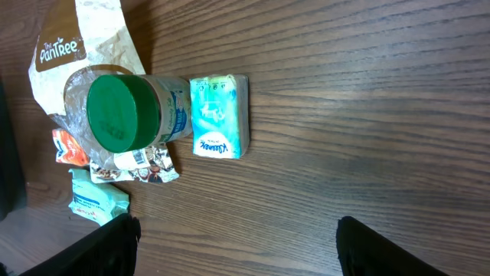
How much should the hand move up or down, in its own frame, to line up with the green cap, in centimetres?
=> up by 0.8 cm
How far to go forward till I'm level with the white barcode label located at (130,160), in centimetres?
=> roughly 17.8 cm
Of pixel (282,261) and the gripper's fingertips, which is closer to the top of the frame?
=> the gripper's fingertips
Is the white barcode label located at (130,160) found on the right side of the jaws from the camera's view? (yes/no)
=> no
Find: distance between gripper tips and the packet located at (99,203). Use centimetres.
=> roughly 33.1 cm
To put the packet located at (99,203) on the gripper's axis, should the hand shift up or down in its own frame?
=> down
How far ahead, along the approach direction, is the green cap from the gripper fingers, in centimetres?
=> roughly 11.5 cm
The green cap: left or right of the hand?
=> left
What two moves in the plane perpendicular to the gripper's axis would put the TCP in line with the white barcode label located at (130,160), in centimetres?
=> left by 13.2 cm, down by 7.4 cm
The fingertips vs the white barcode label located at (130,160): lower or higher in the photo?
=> lower
